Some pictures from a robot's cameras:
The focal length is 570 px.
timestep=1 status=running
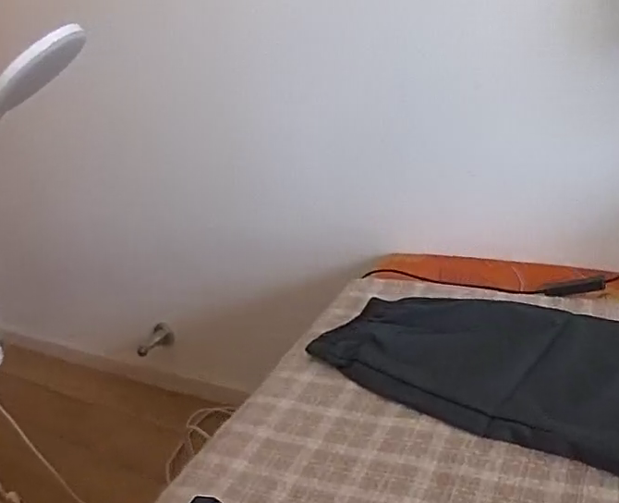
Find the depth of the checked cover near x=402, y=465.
38.8 cm
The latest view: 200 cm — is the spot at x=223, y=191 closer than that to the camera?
yes
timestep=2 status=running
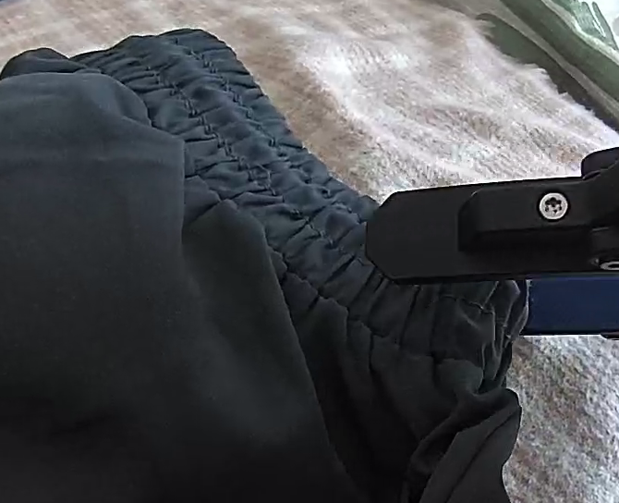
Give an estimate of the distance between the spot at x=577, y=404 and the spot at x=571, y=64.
26.7 cm
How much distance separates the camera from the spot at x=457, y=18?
38.1 cm
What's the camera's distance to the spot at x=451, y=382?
11.5 cm
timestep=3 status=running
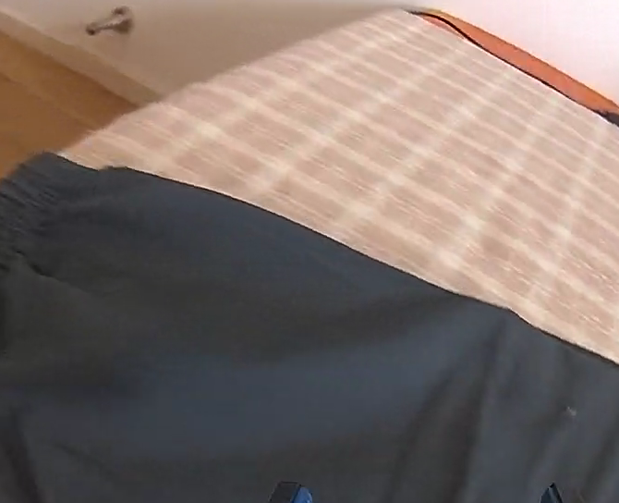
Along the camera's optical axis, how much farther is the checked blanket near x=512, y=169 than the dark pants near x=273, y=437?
17.7 cm
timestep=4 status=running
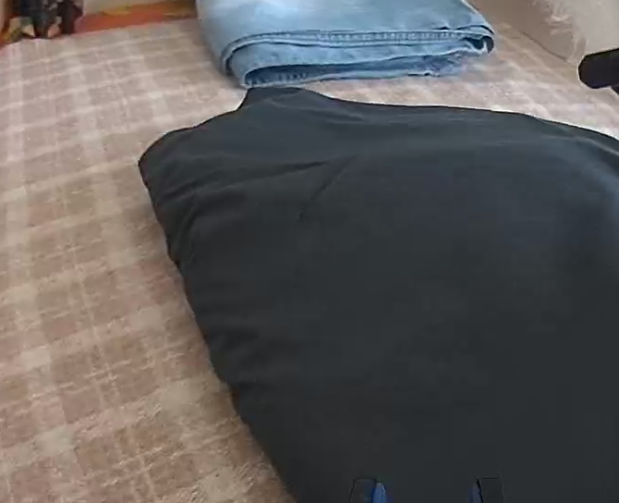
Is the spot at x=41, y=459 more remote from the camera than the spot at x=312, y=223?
no
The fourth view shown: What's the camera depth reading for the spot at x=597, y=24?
54.7 cm
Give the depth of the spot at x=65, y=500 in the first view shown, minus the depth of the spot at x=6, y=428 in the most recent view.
69.6 cm
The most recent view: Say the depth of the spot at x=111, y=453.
18.4 cm
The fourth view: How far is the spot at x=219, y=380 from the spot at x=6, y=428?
8.7 cm
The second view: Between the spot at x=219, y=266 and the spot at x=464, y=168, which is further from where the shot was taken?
the spot at x=464, y=168
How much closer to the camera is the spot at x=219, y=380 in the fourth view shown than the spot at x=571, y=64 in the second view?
13.1 cm
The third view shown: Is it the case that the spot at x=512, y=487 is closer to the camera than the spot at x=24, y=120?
yes
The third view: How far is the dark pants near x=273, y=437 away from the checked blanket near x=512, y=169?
25.3 cm
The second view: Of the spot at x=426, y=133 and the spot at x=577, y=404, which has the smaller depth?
the spot at x=577, y=404
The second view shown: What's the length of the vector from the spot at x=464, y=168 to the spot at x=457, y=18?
19.6 cm
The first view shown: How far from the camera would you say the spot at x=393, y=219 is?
74.7 cm
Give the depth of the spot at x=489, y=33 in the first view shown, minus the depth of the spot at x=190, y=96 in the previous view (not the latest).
26.4 cm
